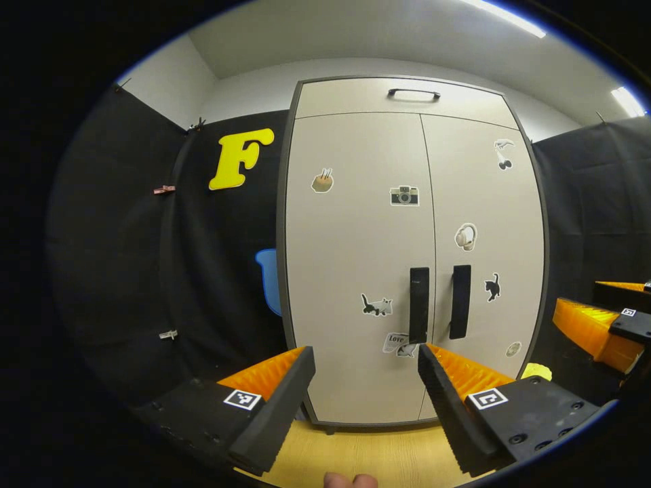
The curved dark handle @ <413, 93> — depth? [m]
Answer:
It's about 0.329 m away.
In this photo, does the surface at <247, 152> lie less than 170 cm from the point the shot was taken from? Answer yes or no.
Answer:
Yes
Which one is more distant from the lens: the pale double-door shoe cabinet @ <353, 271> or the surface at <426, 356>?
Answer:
It's the pale double-door shoe cabinet @ <353, 271>.
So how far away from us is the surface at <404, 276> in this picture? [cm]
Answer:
Roughly 32.8 cm.
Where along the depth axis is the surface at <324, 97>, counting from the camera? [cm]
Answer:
36.8 cm from the camera.
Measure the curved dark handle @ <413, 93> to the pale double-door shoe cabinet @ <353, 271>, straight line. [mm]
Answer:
My estimate is 439 mm.
